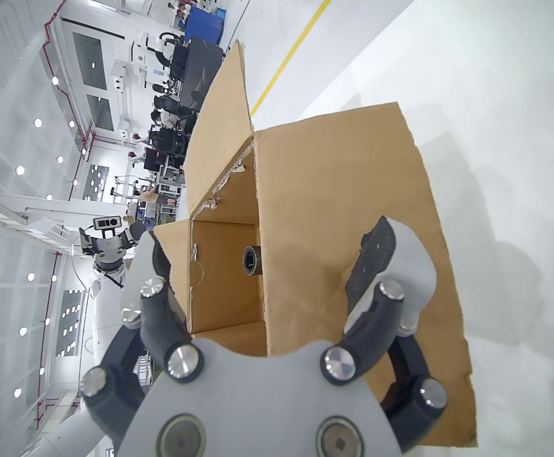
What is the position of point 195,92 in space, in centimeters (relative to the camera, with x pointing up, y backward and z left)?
(195.5, -309.0, 112.3)

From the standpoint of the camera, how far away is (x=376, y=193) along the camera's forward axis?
0.487 feet

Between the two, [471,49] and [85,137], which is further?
[85,137]

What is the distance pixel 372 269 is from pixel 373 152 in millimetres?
110

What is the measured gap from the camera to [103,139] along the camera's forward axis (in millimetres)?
6196

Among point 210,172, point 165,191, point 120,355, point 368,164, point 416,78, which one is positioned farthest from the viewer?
point 165,191

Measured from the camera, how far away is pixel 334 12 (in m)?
1.203

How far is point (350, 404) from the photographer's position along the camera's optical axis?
0.159ft

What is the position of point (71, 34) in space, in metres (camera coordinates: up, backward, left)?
(4.187, -4.045, 4.439)

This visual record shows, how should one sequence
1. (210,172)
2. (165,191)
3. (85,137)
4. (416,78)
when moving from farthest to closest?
(85,137) → (165,191) → (210,172) → (416,78)

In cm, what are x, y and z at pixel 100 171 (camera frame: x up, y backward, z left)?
(147.6, -602.8, 507.2)

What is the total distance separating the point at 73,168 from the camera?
581.9 centimetres

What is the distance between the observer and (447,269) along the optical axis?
130mm

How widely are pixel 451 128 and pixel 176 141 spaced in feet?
14.190

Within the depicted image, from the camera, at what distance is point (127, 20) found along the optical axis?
390.8cm

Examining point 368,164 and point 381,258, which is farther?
point 368,164

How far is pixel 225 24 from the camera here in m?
3.157

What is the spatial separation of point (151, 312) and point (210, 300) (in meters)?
0.363

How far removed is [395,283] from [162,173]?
15.510ft

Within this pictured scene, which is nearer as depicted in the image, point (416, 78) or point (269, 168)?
point (269, 168)

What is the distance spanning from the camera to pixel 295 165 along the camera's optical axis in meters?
0.167

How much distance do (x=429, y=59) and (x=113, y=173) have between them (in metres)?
7.616

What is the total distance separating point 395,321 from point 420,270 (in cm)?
2.3
